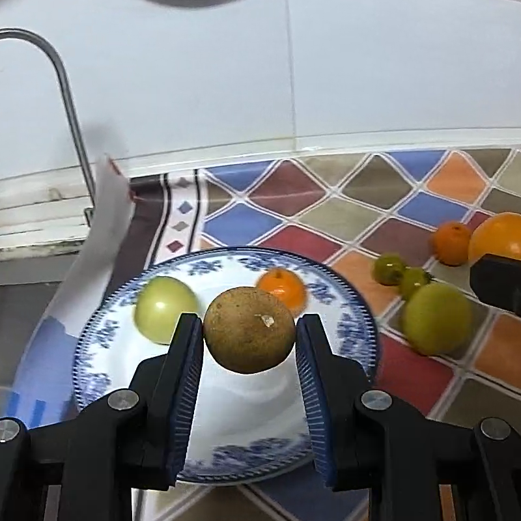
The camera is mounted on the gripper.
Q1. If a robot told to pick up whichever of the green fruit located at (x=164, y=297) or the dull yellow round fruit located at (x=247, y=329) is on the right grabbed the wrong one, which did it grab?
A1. The green fruit.

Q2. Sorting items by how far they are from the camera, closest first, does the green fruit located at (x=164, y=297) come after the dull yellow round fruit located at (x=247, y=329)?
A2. Yes.

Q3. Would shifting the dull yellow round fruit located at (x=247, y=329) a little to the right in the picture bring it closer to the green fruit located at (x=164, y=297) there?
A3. No.

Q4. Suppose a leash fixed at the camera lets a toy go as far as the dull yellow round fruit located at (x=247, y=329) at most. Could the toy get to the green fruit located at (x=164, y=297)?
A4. No.

